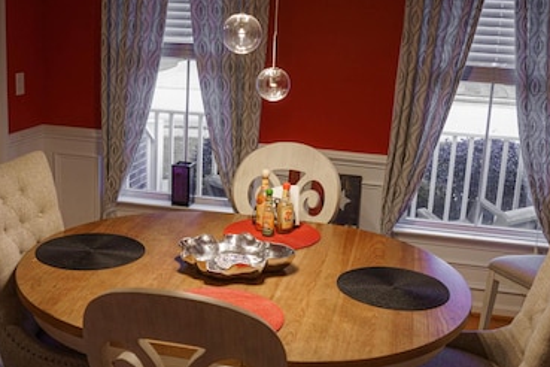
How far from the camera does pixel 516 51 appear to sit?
11.3 ft

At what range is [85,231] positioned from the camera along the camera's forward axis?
2.49 metres

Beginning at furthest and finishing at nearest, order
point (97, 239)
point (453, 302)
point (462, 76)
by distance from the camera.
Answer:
point (462, 76) > point (97, 239) > point (453, 302)

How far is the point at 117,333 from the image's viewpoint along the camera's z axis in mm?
1402

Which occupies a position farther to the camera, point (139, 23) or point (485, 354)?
point (139, 23)

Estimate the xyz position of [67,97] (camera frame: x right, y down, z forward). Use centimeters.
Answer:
(-127, -52, 408)

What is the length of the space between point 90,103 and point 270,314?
2611 mm

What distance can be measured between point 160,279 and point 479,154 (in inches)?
96.0

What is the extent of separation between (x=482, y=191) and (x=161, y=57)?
2.01 m

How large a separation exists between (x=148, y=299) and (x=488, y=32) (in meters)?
2.80

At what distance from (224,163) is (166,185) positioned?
62 cm

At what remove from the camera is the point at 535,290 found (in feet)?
7.01

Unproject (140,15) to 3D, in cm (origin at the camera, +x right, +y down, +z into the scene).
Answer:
(-76, -94, 375)

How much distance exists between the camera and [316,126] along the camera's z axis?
12.4 ft

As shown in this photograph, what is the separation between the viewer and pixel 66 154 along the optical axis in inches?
163

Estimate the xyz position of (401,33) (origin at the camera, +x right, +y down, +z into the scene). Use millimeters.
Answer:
(668, -792, 3564)

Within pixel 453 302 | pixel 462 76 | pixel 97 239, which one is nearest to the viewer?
pixel 453 302

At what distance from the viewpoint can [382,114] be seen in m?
3.70

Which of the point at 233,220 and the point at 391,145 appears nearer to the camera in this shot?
the point at 233,220

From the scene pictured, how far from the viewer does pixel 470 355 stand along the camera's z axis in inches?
87.8

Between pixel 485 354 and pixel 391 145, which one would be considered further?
pixel 391 145

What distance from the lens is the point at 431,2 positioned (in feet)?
11.3

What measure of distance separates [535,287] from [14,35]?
9.92 feet
